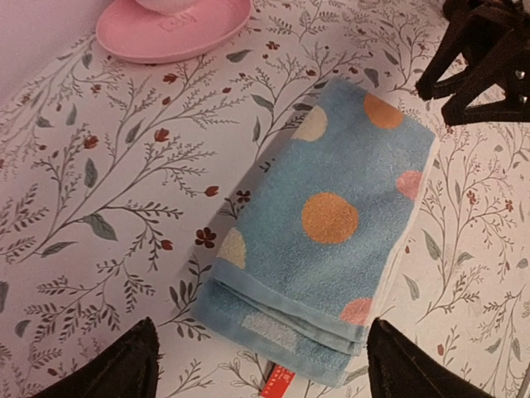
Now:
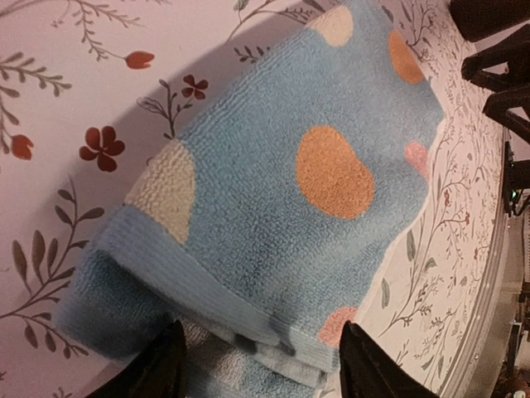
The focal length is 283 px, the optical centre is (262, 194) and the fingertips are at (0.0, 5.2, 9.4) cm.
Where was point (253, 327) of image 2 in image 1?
[291, 311]
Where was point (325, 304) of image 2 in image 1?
[341, 296]
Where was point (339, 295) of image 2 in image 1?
[352, 290]
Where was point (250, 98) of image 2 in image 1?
[263, 197]
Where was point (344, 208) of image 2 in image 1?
[335, 237]
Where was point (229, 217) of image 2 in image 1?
[266, 255]
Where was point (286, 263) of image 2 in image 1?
[302, 273]
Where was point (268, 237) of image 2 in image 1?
[288, 261]
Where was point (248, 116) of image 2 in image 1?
[264, 206]
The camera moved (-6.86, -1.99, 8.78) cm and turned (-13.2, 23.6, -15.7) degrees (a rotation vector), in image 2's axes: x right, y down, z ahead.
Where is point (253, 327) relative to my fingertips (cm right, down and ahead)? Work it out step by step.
Match in image 1: (291, 311)
Lens distortion: large, but it mostly cancels out here
Corrected for the turn = (291, 311) rotated by (13.2, -23.6, 15.7) degrees = (150, 232)
Disparity in x = 150 − 253 = -103 px
Pixels from centre = 150 − 262 = -112 px
Depth = (focal length × move right − pixels from centre × move ahead) ÷ disparity = (283 × (-6.86) − (-112) × 8.78) ÷ (-103) = (-1941.38 − (-983.36)) ÷ (-103) = -958.02 ÷ (-103) = 9.3 cm
Right of the camera ≈ -0.3 cm
Down from the camera ≈ 4.7 cm
Offset = (right, down, depth) − fingertips = (-0.3, 4.7, 9.3) − (0.0, 5.2, 9.4) = (-0.3, -0.5, -0.1) cm
If I closed now, would that point be between the fingertips? yes
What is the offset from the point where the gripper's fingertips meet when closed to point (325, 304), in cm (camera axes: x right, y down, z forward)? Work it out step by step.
Match in image 1: (341, 296)
Lens distortion: small
Corrected for the turn = (341, 296) rotated by (13.2, -23.6, 15.7) degrees = (202, 227)
Disparity in x = 202 − 325 = -123 px
Pixels from centre = 202 − 262 = -60 px
Depth = (focal length × move right − pixels from centre × move ahead) ÷ disparity = (283 × (-6.86) − (-60) × 8.78) ÷ (-123) = (-1941.38 − (-526.8)) ÷ (-123) = -1414.58 ÷ (-123) = 11.5 cm
Right of the camera ≈ 2.7 cm
Down from the camera ≈ 4.8 cm
Offset = (right, down, depth) − fingertips = (2.7, 4.8, 11.5) − (0.0, 5.2, 9.4) = (2.7, -0.4, 2.1) cm
If I closed now, would that point be between the fingertips? no
